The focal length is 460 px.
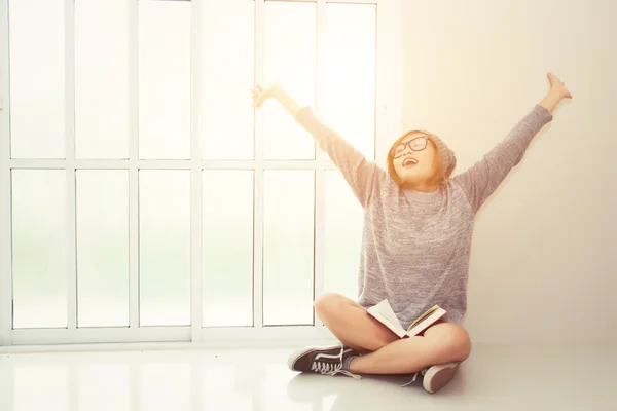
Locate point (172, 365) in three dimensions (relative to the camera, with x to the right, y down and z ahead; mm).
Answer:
(-510, 598, 1715)

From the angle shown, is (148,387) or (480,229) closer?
(148,387)

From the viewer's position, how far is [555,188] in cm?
197

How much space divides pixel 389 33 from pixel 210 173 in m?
0.97

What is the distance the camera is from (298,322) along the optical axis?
206cm

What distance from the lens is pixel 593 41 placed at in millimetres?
1951

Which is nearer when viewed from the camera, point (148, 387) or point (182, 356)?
point (148, 387)

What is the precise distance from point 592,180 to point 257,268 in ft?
4.91

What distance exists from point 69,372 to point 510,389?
4.99 feet

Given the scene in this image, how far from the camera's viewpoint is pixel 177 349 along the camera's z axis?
1893 millimetres

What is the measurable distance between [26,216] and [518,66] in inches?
86.7

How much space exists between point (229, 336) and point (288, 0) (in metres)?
1.49

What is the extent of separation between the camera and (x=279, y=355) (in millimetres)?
1840

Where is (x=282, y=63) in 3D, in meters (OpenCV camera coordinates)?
(-0.12, -0.62, 2.01)

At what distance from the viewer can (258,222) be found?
6.50ft

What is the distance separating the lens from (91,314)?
201cm

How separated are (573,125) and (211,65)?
158 cm

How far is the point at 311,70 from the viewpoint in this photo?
6.60ft

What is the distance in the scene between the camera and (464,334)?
1.49 meters

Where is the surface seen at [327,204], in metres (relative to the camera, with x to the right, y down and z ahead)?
(0.09, 0.00, 2.06)
